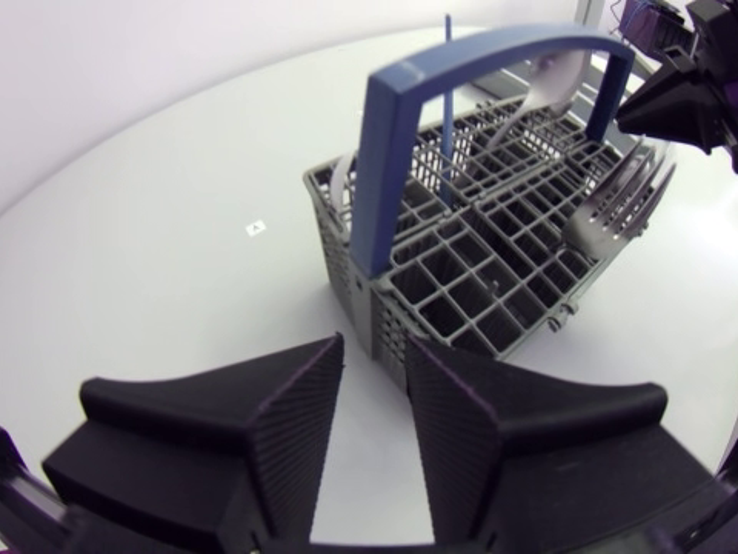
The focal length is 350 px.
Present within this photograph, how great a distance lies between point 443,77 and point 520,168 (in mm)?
129

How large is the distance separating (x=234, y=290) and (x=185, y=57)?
45.4 cm

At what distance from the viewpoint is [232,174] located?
37.2cm

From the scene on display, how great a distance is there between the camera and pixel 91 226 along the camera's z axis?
0.334 m

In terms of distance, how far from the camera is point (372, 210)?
137 mm

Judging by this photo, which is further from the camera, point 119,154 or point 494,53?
point 119,154

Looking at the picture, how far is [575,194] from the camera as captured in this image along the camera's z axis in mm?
187

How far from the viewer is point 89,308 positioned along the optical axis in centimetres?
27.5

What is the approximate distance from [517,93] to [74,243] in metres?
0.638

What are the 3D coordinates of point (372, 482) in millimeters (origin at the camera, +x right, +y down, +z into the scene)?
(2, 140, 208)

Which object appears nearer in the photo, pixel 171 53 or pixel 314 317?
pixel 314 317

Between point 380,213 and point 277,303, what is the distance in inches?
6.86

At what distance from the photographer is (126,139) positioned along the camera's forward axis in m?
0.434

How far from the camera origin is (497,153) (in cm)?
21.1

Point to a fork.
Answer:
(631,196)

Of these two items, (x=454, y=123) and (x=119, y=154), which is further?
(x=119, y=154)

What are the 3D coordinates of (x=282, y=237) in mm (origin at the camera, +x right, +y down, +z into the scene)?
(-82, -36, 321)

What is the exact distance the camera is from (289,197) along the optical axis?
348 mm
